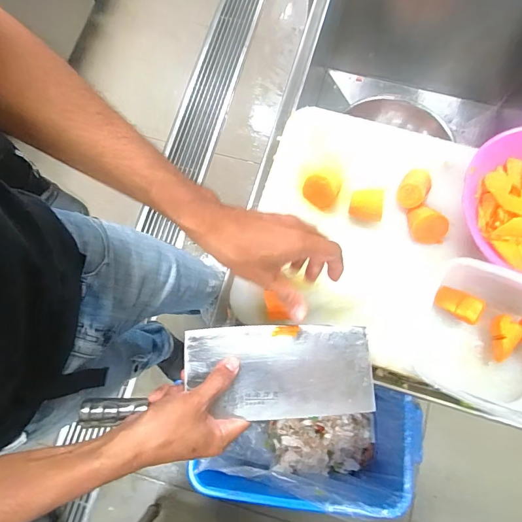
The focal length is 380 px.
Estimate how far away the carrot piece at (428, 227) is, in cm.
50.6
